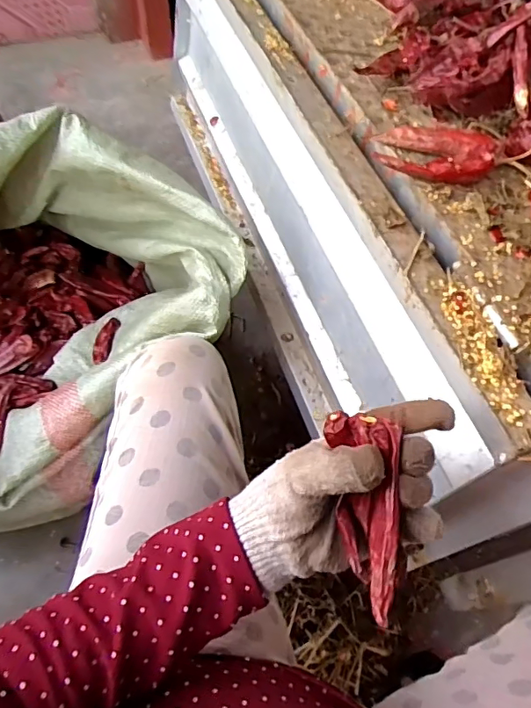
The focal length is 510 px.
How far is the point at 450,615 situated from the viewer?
0.845 meters

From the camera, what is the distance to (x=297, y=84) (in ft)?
1.791

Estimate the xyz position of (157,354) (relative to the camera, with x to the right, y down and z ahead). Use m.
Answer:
(-0.116, 0.000, 0.542)

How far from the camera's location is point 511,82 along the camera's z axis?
0.489 metres

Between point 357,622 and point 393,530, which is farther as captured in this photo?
point 357,622

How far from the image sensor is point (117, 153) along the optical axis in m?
0.641

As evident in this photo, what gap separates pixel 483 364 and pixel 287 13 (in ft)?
1.692

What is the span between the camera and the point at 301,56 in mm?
594

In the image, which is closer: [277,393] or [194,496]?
[194,496]

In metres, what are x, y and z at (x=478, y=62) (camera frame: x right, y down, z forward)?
(0.209, -0.287, 0.495)

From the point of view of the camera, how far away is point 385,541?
11.75 inches

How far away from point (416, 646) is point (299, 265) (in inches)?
24.70

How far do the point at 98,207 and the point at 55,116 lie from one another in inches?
5.89

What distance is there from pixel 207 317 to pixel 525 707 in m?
0.454

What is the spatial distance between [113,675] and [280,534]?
0.131 metres

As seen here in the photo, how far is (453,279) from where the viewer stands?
1.353 feet

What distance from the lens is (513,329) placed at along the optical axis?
381 millimetres

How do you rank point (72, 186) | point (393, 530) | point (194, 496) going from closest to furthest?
point (393, 530) < point (194, 496) < point (72, 186)

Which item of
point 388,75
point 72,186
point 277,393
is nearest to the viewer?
point 388,75

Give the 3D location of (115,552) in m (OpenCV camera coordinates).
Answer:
(-0.131, 0.173, 0.442)

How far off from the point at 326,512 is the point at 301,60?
522mm

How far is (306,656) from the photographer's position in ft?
2.355

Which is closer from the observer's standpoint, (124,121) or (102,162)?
(102,162)
